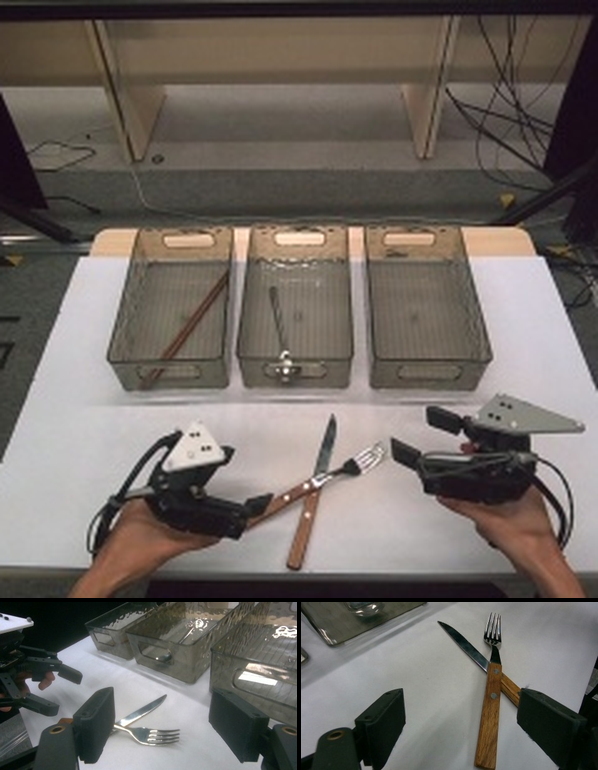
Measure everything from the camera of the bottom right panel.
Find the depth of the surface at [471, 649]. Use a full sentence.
The distance from the camera to the surface at [471, 649] is 7.4in.
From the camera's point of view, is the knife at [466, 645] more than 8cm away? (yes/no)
yes
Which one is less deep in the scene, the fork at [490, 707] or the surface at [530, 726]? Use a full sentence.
Comparing the fork at [490, 707] and the surface at [530, 726], the smaller distance from the camera belongs to the surface at [530, 726].
